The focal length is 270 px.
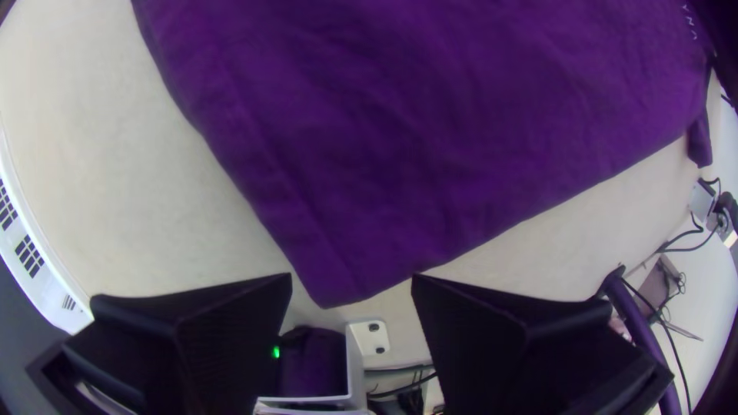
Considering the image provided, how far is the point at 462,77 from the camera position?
0.088 meters

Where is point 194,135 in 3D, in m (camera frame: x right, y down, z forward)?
(-0.068, -0.033, 0.098)

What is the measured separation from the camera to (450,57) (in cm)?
8.4

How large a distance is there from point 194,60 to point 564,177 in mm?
188

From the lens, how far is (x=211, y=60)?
0.079m

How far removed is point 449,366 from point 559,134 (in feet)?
0.399

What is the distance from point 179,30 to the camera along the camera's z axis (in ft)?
0.225

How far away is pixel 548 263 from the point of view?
16.0 centimetres

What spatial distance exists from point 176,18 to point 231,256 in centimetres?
12.3

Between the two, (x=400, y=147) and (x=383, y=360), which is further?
(x=383, y=360)

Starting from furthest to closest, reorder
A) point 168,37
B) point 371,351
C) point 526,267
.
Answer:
point 371,351, point 526,267, point 168,37

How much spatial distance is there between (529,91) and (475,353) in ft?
0.359

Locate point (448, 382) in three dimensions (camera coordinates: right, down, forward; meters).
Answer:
(0.033, 0.057, 0.071)

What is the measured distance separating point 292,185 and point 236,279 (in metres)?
0.078

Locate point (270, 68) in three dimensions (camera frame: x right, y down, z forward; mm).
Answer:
(-29, -52, 83)

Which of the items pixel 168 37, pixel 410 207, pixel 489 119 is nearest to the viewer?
pixel 168 37

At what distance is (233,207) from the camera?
4.69 inches

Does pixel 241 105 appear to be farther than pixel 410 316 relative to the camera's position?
No

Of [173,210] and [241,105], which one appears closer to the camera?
[241,105]

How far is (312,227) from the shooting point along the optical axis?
0.121 meters

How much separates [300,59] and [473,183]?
0.092 metres

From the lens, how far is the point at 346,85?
9.0 cm

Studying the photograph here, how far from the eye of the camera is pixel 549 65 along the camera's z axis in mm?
82
